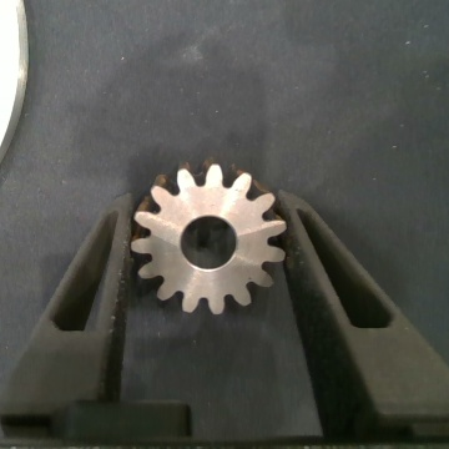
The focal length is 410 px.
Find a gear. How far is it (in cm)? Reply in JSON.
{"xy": [211, 212], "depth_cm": 11.1}
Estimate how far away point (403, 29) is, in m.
0.119
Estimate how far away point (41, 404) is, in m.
0.065
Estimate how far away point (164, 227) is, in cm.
11.2
